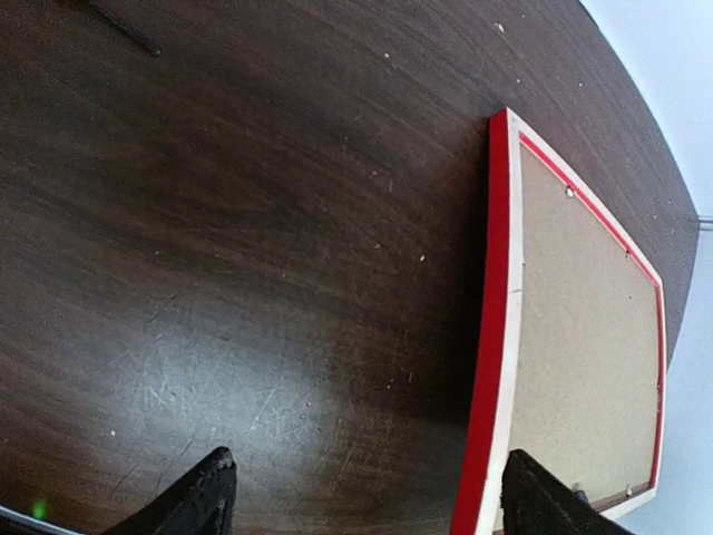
Measured from the camera, the spot at pixel 95,119 is 0.163 m away.
Between the spot at pixel 627,237 and the spot at pixel 382,385, the one lying at greater depth is the spot at pixel 627,237.
Checking the spot at pixel 642,210 against the spot at pixel 529,94, the one with less depth is the spot at pixel 529,94.
Along the camera's viewing axis, the spot at pixel 292,477 is 0.251 m out.
In camera coordinates, the spot at pixel 60,456 has a depth of 0.172 m.
